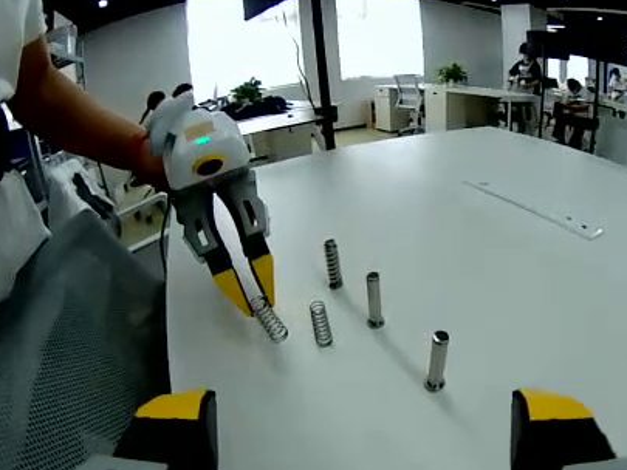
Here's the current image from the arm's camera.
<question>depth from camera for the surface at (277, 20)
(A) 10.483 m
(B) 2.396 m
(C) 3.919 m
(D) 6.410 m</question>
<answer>C</answer>
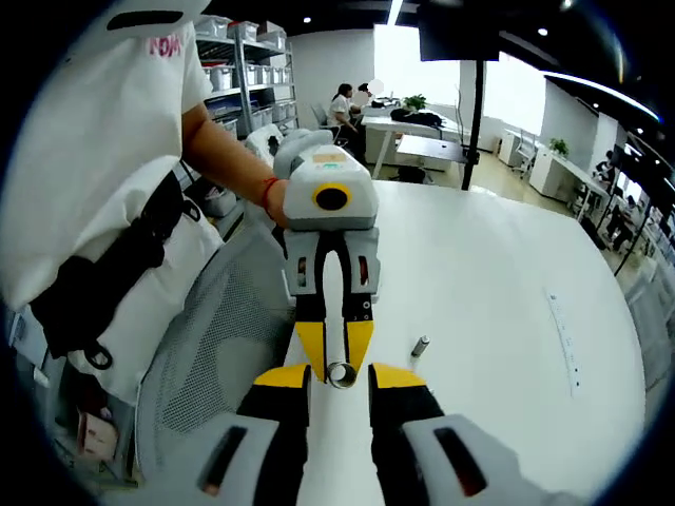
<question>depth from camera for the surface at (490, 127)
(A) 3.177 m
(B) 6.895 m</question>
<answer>A</answer>
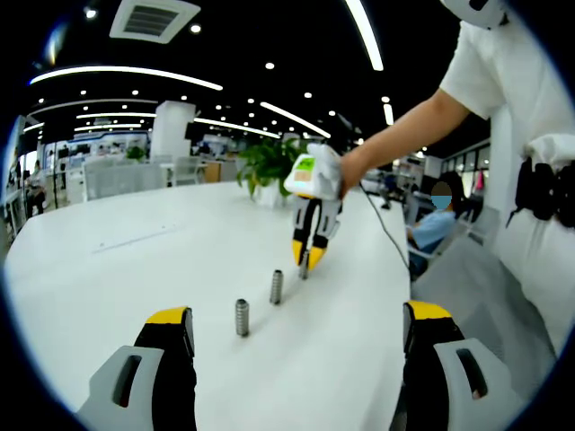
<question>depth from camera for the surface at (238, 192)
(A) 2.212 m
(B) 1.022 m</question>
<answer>B</answer>
